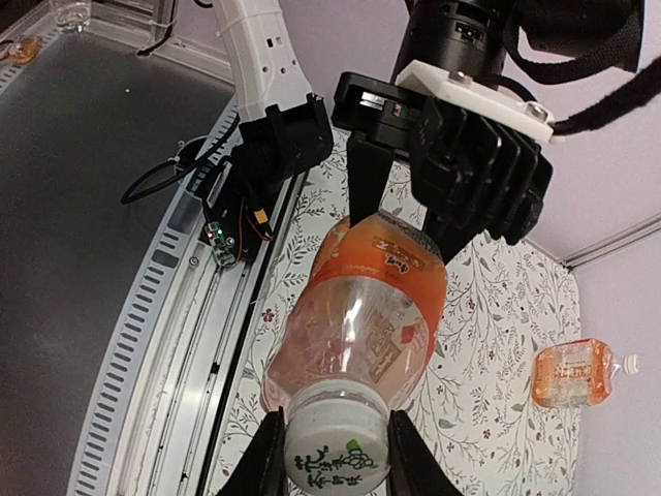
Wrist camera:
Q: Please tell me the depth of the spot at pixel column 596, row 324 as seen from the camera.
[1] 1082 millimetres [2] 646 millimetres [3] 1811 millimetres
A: [2]
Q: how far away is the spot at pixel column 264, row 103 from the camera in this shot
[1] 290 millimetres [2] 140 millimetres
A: [1]
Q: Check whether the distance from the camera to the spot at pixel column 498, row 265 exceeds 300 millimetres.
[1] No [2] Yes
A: [2]
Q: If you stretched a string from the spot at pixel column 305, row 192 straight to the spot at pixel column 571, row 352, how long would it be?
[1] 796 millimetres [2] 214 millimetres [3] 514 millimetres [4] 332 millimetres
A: [3]
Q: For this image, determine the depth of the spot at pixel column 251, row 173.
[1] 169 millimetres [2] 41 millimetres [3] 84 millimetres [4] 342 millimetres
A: [4]
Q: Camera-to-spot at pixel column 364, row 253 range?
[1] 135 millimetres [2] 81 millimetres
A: [1]
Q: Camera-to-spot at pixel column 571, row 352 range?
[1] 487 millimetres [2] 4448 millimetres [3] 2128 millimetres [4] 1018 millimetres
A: [1]
